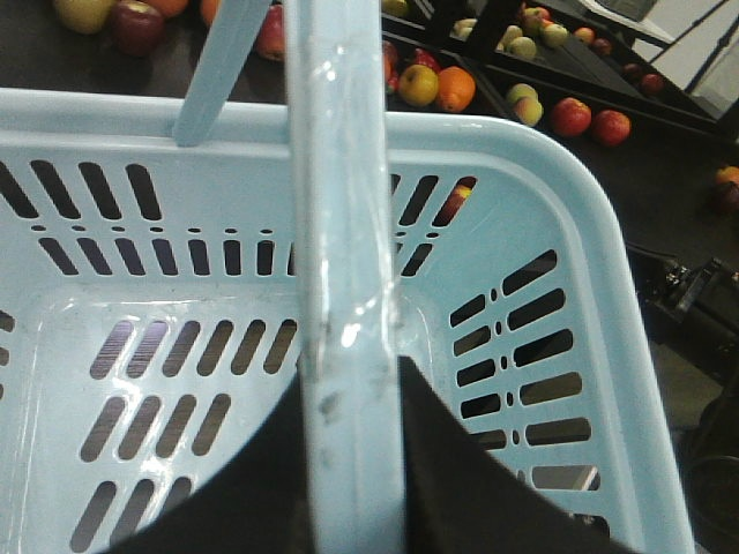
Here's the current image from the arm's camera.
Please estimate how far pixel (663, 202) lies from pixel (143, 522).
[A] 140.3 cm
[B] 197.4 cm
[C] 277.8 cm
=> [A]
For this photo, is pixel (411, 82) or pixel (621, 375) closer to the camera?
[A] pixel (621, 375)
[B] pixel (411, 82)
=> [A]
From the camera's viewpoint, is pixel (209, 223) closer in than pixel (663, 202)?
[A] Yes
[B] No
=> [A]
